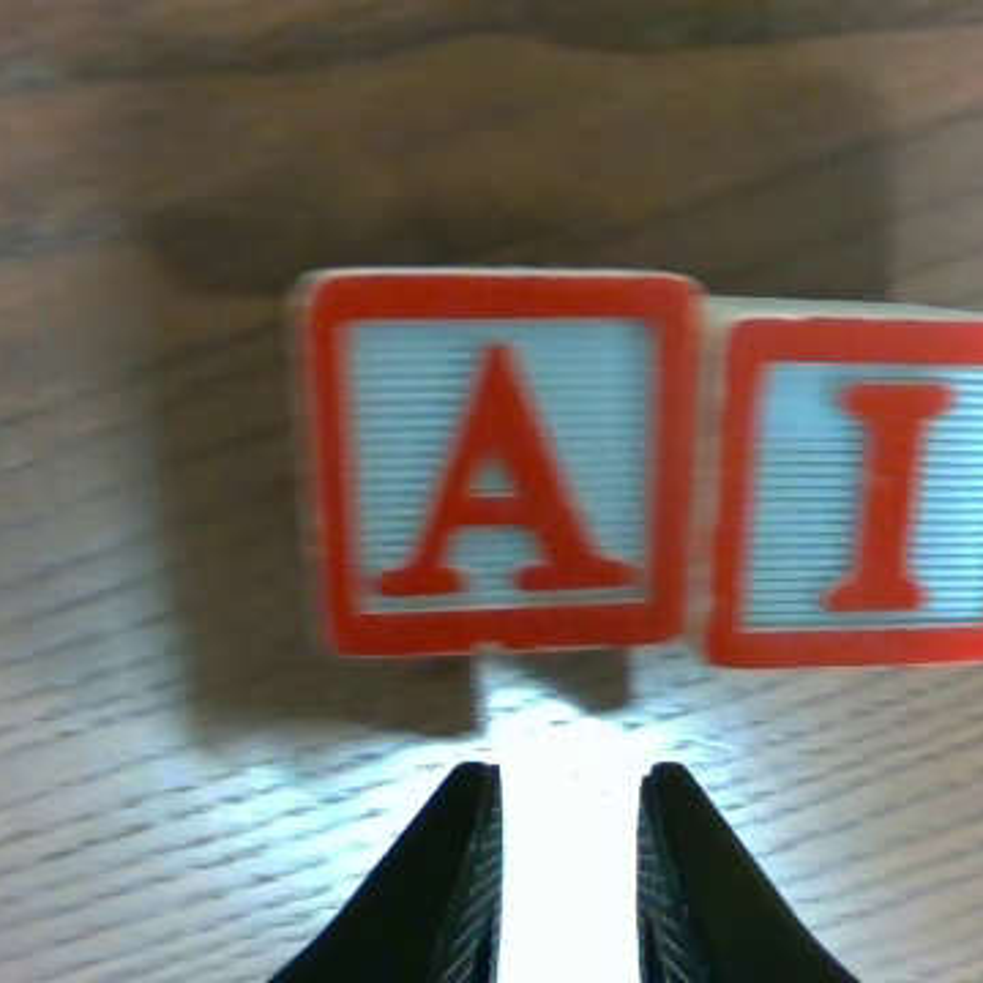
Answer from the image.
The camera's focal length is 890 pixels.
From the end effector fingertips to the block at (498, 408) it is 4.9 cm.
